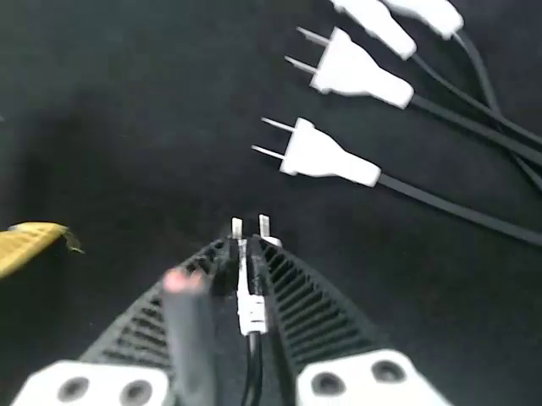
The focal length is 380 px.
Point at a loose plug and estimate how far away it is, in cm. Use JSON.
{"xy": [326, 156], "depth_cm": 16.5}
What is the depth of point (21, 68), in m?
0.169
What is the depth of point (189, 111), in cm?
16.9
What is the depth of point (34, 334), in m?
0.178
